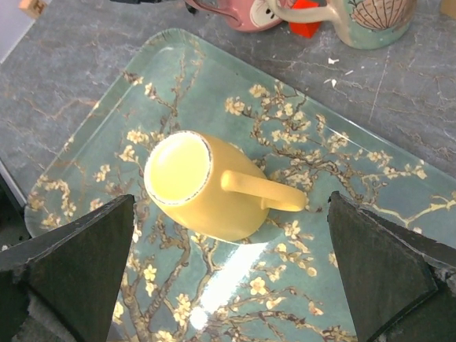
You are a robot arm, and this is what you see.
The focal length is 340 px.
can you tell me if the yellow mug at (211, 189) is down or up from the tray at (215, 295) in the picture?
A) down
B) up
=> B)
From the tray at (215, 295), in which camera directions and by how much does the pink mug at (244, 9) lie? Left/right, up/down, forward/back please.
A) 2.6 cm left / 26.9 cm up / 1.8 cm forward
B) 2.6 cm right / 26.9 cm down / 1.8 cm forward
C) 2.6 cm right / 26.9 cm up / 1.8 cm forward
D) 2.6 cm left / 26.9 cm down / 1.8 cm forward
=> C)
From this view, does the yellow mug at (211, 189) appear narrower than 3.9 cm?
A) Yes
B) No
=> B)
